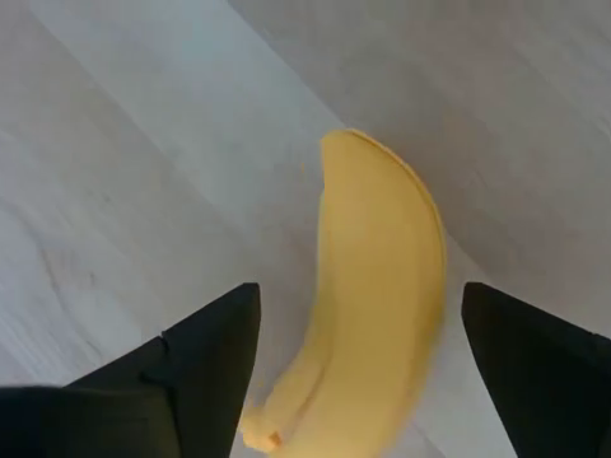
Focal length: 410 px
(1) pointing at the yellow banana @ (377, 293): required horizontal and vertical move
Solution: Approximately 0.003 m right and 0.005 m up.
